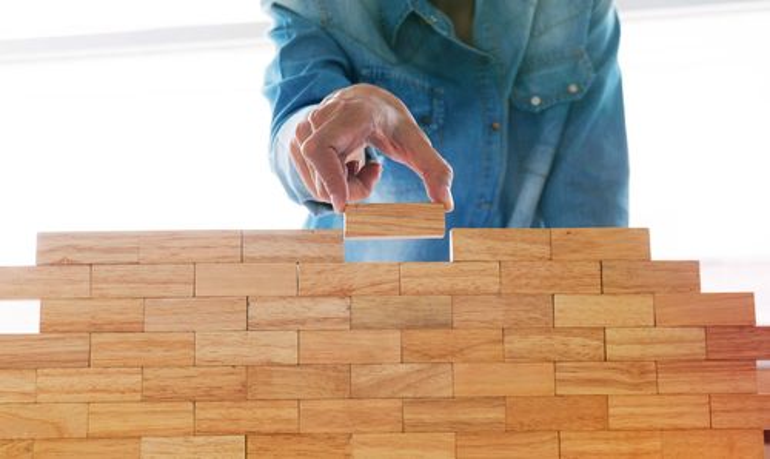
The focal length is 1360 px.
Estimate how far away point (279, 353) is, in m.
0.98
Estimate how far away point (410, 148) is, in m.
1.01
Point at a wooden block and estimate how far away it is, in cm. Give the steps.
Position in the image: (140, 419)
Edges: (88, 421), (193, 418)
Apparent span = sqrt((193 - 88)^2 + (421 - 418)^2) = 105 px
Actual span ≈ 7.5 cm
Distance from the camera = focal length * actual span / apparent span = 1360 * 7.5 / 105 = 97.1 cm
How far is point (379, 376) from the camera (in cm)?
97.6
